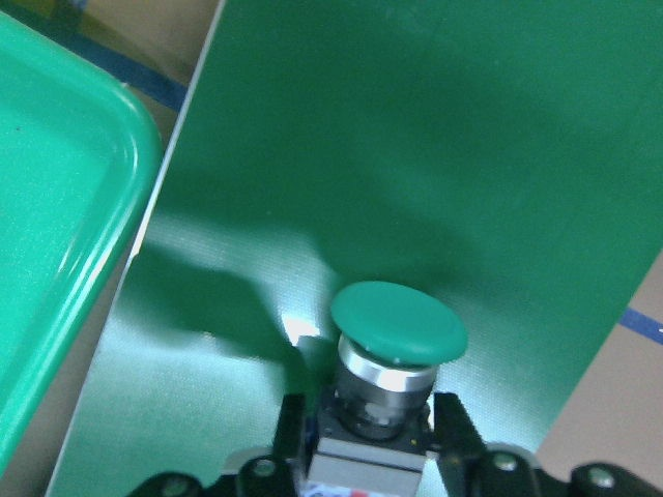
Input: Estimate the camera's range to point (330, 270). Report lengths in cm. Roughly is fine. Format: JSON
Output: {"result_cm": 14}
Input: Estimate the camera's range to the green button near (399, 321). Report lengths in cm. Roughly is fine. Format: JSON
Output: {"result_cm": 13}
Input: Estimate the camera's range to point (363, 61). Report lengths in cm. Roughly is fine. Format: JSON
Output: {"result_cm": 13}
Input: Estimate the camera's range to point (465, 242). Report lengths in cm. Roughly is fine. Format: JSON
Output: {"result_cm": 14}
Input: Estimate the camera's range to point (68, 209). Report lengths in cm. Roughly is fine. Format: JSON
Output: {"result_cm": 20}
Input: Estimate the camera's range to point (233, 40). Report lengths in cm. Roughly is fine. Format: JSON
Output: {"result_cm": 12}
